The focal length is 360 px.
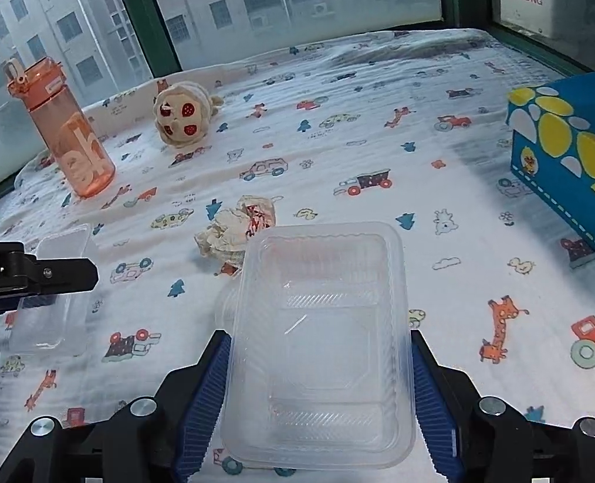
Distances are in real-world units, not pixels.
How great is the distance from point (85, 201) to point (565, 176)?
57.2cm

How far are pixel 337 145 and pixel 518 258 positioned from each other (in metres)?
0.232

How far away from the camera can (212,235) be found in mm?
268

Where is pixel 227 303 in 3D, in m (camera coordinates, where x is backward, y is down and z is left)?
(-0.274, 0.048, 0.054)

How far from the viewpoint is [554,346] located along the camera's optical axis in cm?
17.6

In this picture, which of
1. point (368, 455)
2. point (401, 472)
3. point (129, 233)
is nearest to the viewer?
point (368, 455)

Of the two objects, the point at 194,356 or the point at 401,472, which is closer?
the point at 401,472

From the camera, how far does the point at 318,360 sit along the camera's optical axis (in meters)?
0.130

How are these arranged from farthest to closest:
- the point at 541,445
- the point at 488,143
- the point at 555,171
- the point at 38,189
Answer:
the point at 38,189
the point at 488,143
the point at 555,171
the point at 541,445

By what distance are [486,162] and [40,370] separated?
18.93 inches

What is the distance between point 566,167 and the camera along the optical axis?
0.688 feet

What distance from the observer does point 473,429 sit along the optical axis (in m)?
0.066

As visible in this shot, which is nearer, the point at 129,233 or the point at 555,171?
the point at 555,171

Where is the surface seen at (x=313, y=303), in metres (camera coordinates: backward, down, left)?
(-0.145, 0.025, -0.006)

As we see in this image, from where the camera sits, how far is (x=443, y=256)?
0.253 metres

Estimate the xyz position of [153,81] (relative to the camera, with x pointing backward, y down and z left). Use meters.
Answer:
(-0.585, -0.296, 0.269)

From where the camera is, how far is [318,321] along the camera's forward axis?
140 mm

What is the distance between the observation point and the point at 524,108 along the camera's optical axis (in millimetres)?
231

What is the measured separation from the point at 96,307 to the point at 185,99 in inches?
11.44

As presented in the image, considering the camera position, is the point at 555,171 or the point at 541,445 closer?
the point at 541,445

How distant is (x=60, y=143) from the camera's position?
1.345 ft

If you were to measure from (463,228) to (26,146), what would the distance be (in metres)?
0.879

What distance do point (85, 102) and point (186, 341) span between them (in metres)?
0.631
